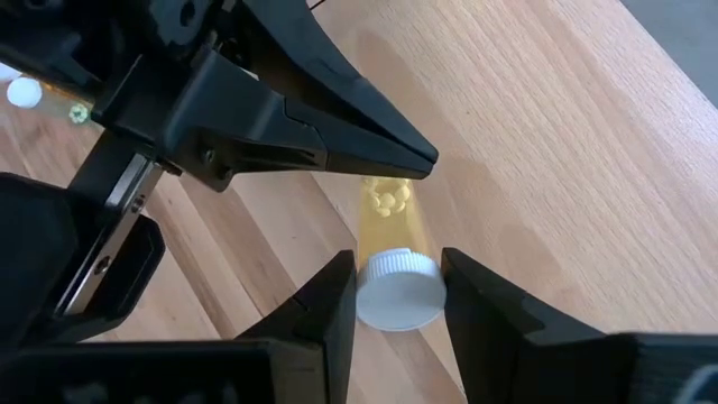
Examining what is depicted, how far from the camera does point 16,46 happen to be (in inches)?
3.21

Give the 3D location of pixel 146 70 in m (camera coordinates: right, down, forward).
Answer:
(-0.056, -0.034, 0.092)

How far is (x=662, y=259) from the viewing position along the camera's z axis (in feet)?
0.609

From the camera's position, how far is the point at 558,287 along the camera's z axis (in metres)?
0.187

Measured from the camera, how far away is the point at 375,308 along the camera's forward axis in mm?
97

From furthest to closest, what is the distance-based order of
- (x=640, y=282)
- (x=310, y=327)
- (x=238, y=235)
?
(x=238, y=235), (x=640, y=282), (x=310, y=327)

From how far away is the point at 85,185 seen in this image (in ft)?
0.318

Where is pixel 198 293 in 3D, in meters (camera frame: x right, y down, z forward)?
(-0.164, 0.088, 0.351)

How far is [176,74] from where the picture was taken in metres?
0.094

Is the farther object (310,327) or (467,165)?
(467,165)

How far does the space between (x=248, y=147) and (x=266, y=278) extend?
26.8 centimetres

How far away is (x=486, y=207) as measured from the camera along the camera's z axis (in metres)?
0.193

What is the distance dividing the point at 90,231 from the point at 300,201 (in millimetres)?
257

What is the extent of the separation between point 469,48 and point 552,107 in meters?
0.055

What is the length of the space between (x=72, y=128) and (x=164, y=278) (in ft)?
0.625

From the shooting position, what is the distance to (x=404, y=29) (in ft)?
0.675

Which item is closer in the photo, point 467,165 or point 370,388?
point 467,165
